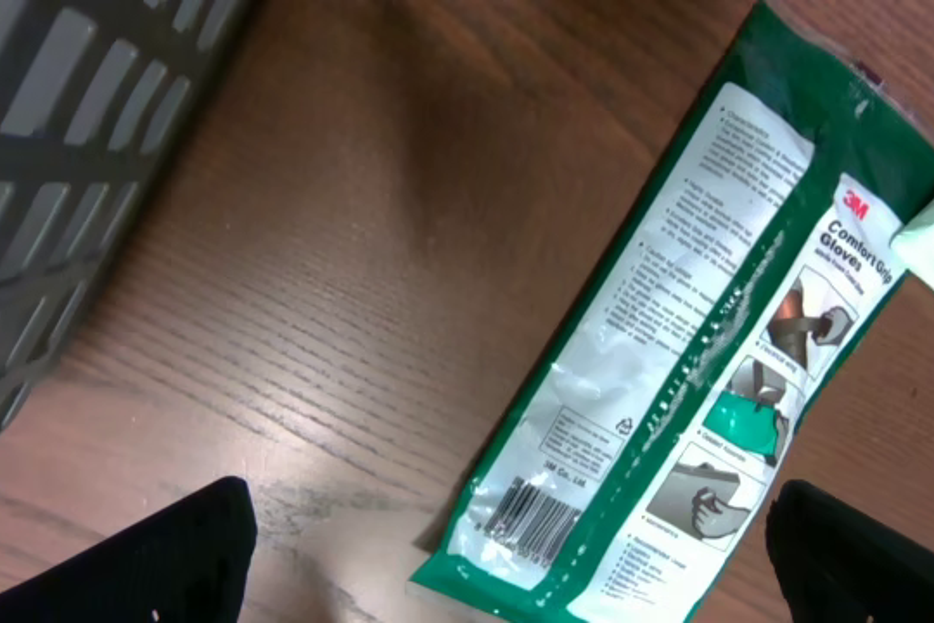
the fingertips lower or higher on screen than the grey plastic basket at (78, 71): lower
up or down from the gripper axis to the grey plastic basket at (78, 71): up
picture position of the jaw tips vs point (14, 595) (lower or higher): higher
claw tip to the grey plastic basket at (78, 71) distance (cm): 12
